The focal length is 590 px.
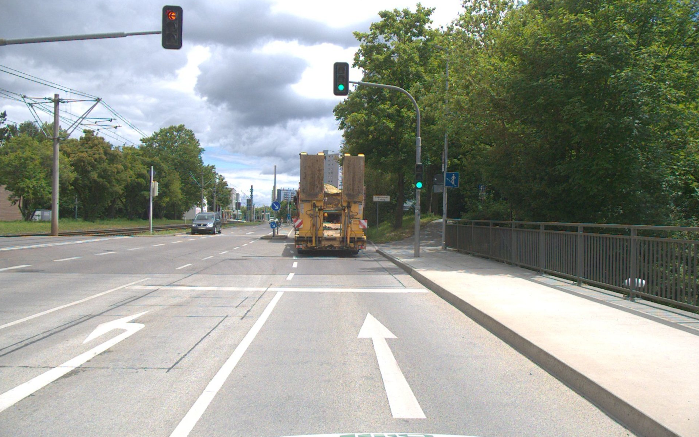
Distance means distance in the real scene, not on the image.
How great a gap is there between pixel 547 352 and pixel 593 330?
1.36 metres

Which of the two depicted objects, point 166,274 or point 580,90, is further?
point 580,90

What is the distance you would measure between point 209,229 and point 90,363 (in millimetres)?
38375

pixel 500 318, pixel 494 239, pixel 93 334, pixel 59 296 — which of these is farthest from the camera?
pixel 494 239

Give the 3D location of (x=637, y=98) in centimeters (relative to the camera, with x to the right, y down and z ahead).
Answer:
(701, -278, 1433)

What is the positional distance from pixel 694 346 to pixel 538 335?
1603mm

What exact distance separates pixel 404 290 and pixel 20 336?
23.3 ft

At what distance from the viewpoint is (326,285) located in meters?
13.2

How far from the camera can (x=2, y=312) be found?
922 centimetres

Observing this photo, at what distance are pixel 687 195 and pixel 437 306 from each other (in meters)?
14.5

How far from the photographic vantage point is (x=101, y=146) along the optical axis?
184 feet

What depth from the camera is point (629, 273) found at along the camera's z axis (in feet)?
33.3

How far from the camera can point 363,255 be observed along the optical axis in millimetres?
22308

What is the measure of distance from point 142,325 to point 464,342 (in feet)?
14.4

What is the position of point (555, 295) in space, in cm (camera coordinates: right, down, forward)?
(363, 129, 1040)

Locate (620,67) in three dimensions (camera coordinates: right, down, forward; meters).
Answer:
(6.99, -3.71, 15.16)

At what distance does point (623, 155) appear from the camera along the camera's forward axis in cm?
1544

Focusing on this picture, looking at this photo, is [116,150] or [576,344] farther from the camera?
[116,150]

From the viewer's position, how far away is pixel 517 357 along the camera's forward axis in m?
6.58

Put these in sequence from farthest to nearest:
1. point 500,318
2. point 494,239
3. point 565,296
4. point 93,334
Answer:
1. point 494,239
2. point 565,296
3. point 500,318
4. point 93,334

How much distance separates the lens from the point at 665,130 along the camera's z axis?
15.7 metres

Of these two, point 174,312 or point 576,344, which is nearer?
point 576,344

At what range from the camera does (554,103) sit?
1591 cm
